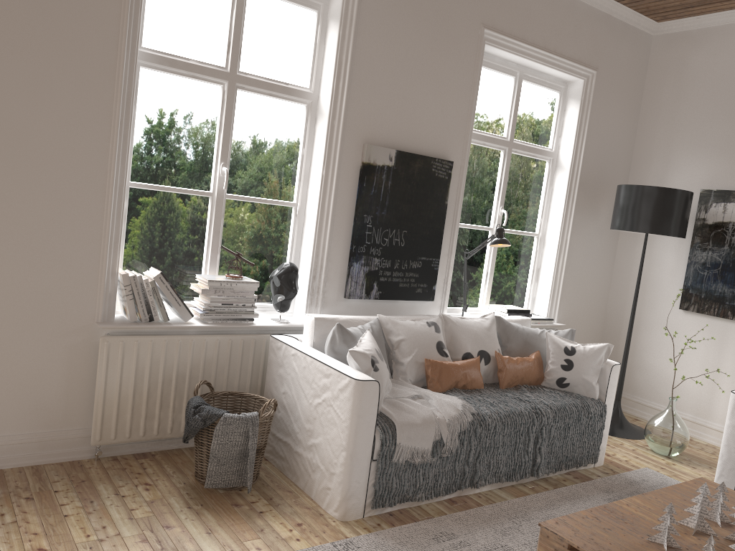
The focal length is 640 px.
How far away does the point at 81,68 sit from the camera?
2.79 metres

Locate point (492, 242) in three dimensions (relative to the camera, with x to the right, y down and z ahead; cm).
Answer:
(82, -22, 414)

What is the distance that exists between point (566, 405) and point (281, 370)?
1615mm

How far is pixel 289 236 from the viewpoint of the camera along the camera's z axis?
12.3ft

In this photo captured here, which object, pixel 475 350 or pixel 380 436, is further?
pixel 475 350

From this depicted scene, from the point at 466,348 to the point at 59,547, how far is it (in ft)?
7.33

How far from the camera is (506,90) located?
4566mm

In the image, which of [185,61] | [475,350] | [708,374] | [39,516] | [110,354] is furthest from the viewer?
[708,374]

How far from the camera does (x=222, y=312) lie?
3332 mm

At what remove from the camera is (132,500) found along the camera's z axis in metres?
2.71

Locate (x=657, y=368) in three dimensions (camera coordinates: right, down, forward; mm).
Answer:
(2258, 725, 4963)

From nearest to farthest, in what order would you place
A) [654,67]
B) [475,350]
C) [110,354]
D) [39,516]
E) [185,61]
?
[39,516] < [110,354] < [185,61] < [475,350] < [654,67]

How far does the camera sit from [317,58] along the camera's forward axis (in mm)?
3632

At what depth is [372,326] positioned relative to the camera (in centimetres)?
340

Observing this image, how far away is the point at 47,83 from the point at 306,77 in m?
1.41

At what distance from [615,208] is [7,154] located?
377 cm

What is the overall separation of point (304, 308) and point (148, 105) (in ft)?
4.49

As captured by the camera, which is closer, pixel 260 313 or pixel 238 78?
pixel 238 78

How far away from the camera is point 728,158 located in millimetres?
4598

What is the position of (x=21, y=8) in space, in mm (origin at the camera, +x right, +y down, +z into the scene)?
(-1430, -1104, 2628)

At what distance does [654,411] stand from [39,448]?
426 centimetres

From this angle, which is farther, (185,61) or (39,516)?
(185,61)

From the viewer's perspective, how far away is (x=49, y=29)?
2697mm
